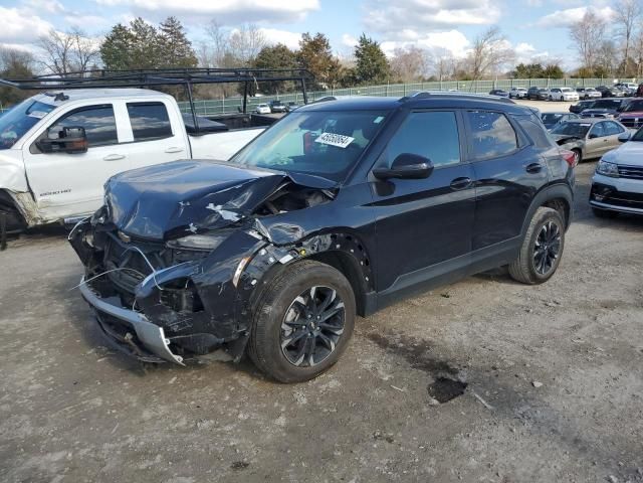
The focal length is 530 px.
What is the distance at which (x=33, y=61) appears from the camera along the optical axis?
154 feet

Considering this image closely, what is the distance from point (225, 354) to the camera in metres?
3.27

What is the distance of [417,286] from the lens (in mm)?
4141

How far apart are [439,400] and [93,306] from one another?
2.35 metres

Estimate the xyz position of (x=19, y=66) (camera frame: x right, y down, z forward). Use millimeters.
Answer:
(-24344, -14056, 42875)

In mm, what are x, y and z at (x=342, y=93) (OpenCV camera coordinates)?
(1793, -12899, 46281)

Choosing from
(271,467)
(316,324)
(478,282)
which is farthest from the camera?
(478,282)

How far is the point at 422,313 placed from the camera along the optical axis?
476 centimetres

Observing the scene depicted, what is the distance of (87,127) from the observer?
7160mm

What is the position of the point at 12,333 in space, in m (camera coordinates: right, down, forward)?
(-2.59, 0.77, 4.45)

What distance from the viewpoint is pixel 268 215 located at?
3.36m

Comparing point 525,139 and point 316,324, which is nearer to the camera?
point 316,324

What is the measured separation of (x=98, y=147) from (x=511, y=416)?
621 centimetres

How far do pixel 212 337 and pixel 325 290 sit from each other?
2.67 feet

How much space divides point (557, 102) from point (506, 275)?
58760 mm

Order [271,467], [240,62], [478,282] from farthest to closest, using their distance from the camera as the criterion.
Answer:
1. [240,62]
2. [478,282]
3. [271,467]

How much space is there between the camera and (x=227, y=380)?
3639 mm

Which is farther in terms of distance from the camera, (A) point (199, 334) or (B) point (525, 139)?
(B) point (525, 139)

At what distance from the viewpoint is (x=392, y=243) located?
387 cm

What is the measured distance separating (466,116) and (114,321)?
319 cm

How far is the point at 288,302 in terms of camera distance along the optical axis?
329 cm

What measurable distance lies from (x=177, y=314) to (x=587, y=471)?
2.35 meters

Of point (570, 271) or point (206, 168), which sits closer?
point (206, 168)
